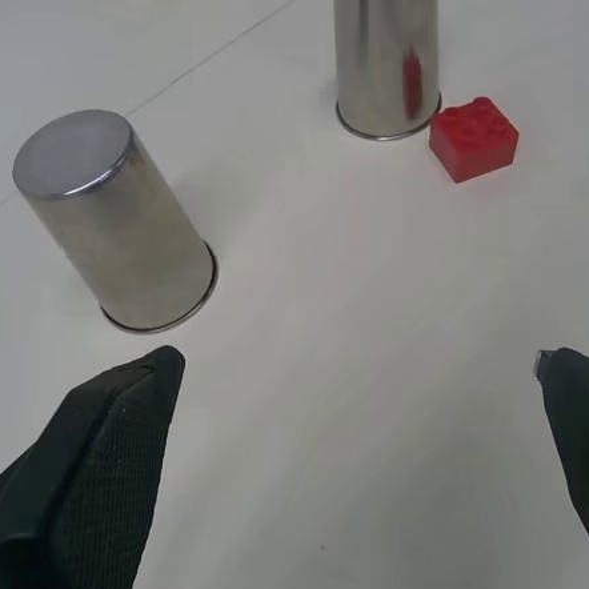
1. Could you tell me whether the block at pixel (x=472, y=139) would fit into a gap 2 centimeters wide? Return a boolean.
False
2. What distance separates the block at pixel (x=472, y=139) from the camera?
About 25 centimeters from the camera.
